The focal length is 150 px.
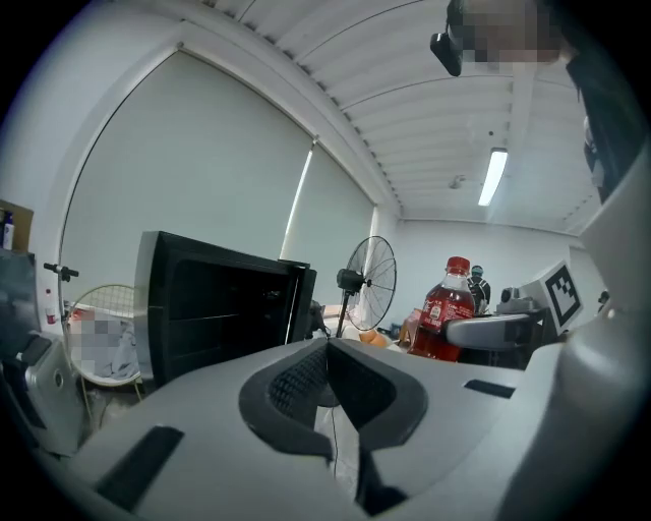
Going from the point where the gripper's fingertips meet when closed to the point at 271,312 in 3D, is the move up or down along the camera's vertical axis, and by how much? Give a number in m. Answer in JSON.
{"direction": "down", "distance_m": 0.108}

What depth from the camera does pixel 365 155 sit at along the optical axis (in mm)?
1913

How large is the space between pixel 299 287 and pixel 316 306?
4.283 feet

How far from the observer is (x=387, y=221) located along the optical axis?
304.2cm

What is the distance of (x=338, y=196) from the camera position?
2001mm

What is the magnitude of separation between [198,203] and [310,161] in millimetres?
1248

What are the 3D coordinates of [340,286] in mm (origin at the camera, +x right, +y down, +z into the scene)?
(108, 193, 1188)

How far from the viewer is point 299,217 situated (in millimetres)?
1569

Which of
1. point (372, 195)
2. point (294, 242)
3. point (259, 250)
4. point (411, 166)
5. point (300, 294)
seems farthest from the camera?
point (372, 195)

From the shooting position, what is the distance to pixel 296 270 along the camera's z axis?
44.5cm

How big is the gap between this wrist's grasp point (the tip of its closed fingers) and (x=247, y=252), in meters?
1.29

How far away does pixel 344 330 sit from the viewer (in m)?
1.94

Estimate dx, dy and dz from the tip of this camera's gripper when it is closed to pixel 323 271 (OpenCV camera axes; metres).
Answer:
(-0.040, 0.067, 1.862)

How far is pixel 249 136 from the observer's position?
1.02 m

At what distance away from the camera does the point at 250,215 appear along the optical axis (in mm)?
1176

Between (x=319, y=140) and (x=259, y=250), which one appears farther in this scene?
(x=319, y=140)

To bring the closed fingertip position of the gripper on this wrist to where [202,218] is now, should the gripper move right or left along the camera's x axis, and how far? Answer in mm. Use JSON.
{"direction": "left", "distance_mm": 891}

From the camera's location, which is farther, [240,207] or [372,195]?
[372,195]

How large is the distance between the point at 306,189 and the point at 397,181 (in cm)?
190.4

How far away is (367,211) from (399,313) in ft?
7.82

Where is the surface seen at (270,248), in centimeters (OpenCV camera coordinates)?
(-51.9, -12.1, 136.1)

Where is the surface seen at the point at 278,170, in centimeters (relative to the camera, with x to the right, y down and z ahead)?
(-45.7, -86.9, 129.5)

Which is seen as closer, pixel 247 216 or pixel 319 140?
pixel 247 216

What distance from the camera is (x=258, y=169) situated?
45.41 inches

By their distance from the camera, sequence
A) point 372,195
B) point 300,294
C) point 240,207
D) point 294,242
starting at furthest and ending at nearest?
point 372,195
point 294,242
point 240,207
point 300,294

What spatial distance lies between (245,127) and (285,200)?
0.76m

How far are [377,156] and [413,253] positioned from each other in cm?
227.8
